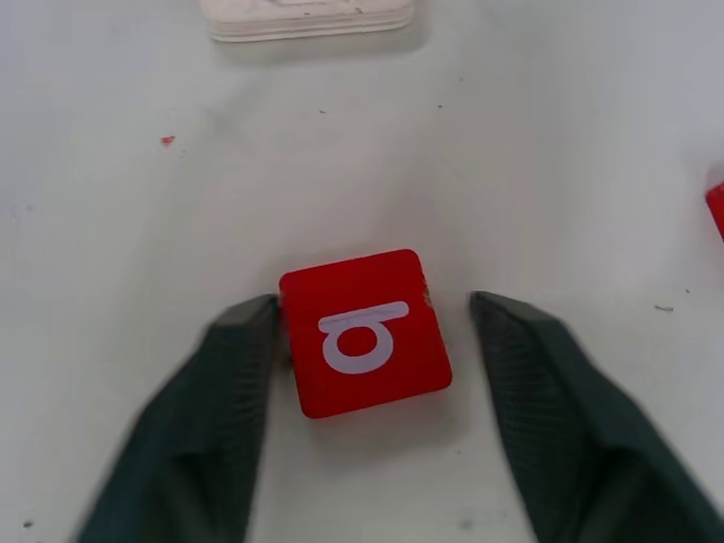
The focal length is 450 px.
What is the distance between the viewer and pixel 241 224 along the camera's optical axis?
0.375ft

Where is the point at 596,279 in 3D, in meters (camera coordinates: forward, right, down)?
(0.110, 0.060, 0.002)

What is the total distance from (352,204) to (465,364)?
0.161 ft

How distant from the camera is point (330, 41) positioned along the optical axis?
131 millimetres

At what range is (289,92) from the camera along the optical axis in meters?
0.13

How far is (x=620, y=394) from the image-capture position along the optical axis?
6.7 cm

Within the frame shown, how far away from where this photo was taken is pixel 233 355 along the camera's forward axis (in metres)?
0.07

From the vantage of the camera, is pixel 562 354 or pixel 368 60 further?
pixel 368 60

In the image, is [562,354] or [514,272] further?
[514,272]

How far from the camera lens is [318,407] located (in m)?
0.09

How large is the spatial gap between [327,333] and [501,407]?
3.8 centimetres

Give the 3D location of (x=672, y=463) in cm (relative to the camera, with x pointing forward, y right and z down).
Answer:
(6.2, 4.5, 2.7)

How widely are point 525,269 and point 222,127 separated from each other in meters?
0.09

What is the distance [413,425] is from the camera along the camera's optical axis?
0.10 m

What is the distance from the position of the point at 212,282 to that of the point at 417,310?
0.05 metres

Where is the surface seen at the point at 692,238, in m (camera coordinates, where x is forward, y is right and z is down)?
(0.115, 0.087, -0.009)

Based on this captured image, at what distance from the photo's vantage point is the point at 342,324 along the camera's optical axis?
0.313 ft

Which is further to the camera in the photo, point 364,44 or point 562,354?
point 364,44

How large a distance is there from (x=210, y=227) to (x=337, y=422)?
2.26 inches

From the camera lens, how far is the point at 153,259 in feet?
0.36

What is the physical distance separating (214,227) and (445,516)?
3.33 inches
